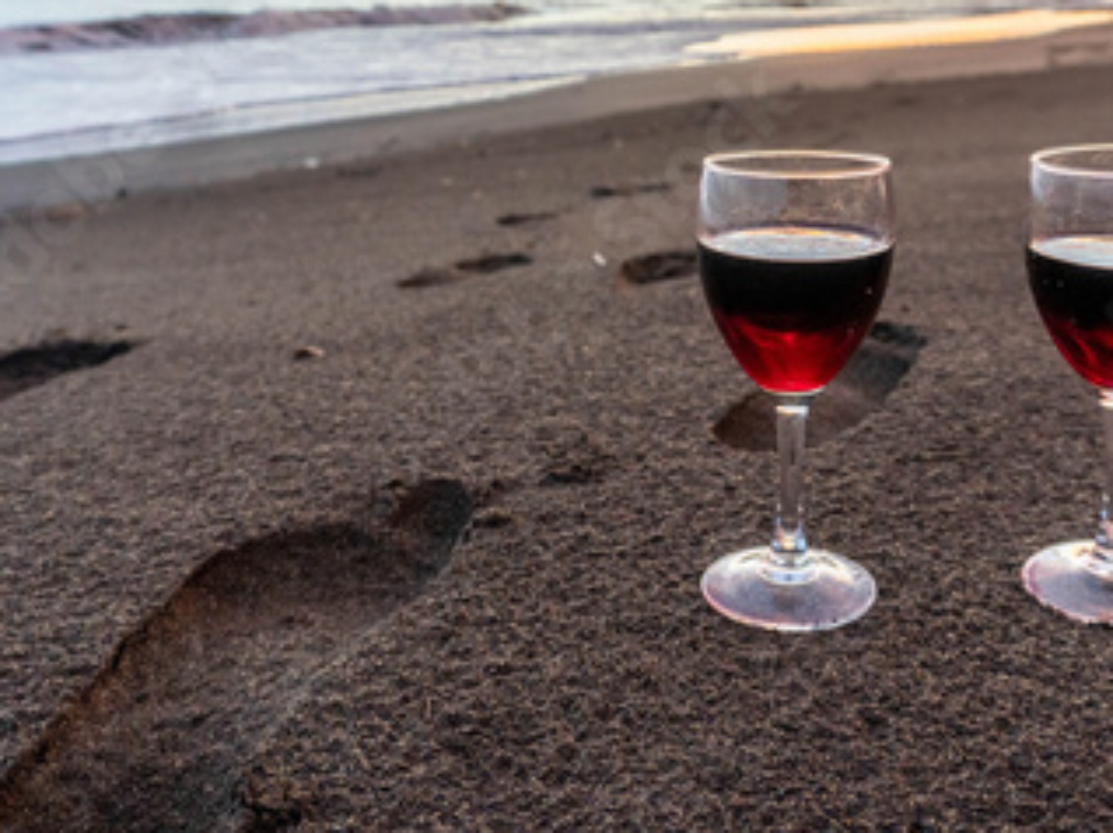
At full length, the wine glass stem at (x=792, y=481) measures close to 5.5 cm.
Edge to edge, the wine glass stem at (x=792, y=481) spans 0.9 cm.
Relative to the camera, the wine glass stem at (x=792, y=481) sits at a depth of 50.3 cm.
